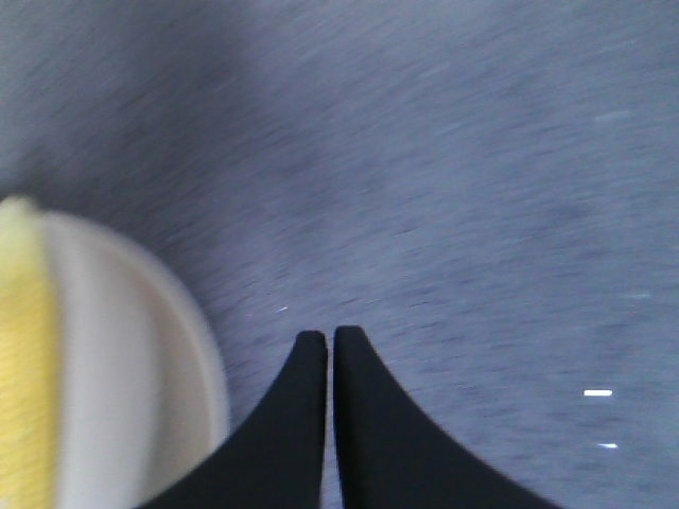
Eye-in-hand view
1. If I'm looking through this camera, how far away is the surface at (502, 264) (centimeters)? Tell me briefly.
From the viewpoint of this photo, the surface at (502, 264) is 25.6cm away.
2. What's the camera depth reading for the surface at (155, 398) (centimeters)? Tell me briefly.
The range from the camera to the surface at (155, 398) is 22.3cm.
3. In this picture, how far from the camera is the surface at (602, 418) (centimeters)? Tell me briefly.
The range from the camera to the surface at (602, 418) is 25.1cm.
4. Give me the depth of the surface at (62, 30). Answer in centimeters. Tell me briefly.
The z-distance from the camera to the surface at (62, 30) is 24.9cm.
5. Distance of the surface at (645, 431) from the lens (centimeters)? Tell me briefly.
The estimated depth of the surface at (645, 431) from the camera is 25.3cm.
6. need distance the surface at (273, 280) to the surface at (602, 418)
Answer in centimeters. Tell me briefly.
Between the surface at (273, 280) and the surface at (602, 418), the distance is 16.9cm.
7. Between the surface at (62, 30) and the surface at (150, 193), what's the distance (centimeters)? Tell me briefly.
The direct distance between the surface at (62, 30) and the surface at (150, 193) works out to 8.9cm.
